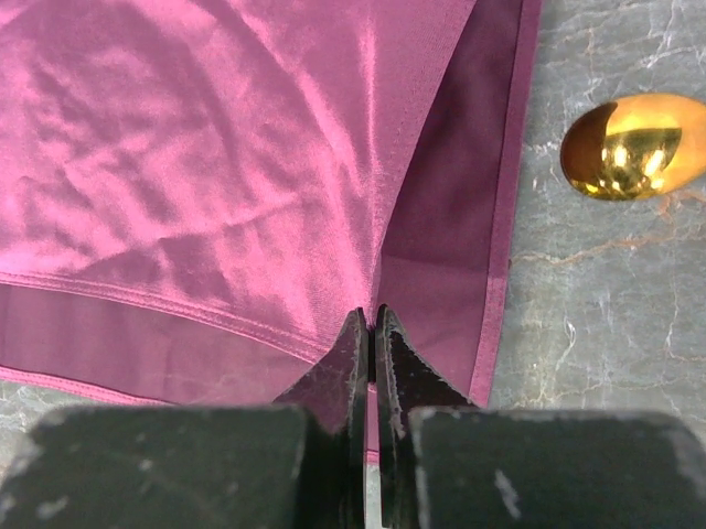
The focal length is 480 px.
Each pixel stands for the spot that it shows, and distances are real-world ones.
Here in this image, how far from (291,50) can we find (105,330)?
0.169 metres

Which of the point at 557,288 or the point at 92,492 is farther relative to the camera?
the point at 557,288

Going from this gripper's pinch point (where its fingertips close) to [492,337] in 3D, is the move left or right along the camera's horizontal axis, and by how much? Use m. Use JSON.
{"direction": "right", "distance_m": 0.053}

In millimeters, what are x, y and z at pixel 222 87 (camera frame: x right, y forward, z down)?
(-62, 231, -84)

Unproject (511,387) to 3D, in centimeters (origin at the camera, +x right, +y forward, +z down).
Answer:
(6.7, 19.9, 5.2)

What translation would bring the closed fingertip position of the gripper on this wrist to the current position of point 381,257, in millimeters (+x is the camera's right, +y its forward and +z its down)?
(6, 59, -20)

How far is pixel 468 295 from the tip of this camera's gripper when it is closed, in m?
0.068

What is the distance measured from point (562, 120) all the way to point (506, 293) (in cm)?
7.5

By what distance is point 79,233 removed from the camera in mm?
256

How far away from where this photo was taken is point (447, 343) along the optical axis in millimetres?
206

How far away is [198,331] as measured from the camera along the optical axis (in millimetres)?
239

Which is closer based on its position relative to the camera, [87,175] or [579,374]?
[579,374]

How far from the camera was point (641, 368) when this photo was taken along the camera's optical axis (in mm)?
185

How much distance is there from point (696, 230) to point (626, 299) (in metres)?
0.037

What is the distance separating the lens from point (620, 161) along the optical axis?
0.180 m

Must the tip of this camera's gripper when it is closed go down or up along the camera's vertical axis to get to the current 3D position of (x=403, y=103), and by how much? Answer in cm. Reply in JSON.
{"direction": "up", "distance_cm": 8.6}

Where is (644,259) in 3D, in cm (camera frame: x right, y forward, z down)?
(11.7, 18.3, -0.2)

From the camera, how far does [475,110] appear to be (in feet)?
0.652

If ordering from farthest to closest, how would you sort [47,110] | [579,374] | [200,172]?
[47,110], [200,172], [579,374]

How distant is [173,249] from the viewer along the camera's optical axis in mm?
241

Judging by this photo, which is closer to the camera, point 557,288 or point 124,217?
point 557,288

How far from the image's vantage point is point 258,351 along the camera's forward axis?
0.755ft

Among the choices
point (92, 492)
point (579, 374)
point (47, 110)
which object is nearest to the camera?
point (92, 492)

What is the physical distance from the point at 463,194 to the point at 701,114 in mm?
92

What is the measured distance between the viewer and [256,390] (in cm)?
23.2

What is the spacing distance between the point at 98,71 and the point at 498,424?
28.1 cm

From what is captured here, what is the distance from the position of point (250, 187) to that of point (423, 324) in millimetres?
102
